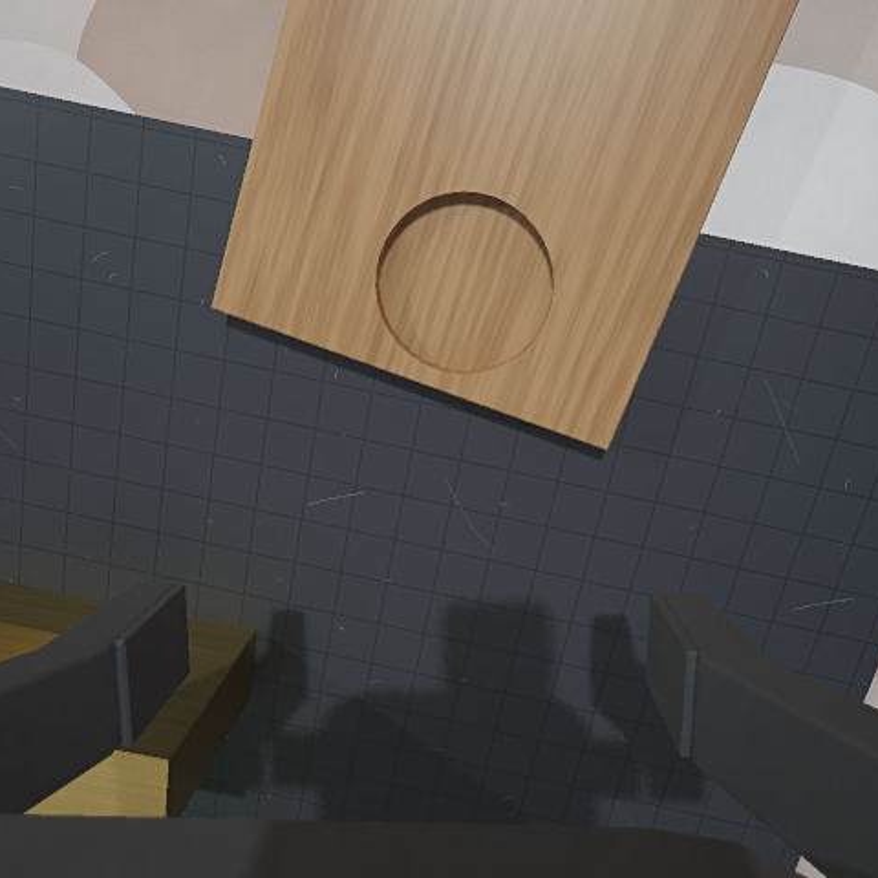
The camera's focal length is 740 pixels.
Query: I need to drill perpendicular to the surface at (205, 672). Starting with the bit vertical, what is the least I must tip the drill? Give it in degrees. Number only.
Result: 90
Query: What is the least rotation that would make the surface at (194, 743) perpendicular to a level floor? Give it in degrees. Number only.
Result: 0
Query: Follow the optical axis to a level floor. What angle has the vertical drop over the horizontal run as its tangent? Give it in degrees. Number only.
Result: 74
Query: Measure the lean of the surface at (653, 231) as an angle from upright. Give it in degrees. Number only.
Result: 90
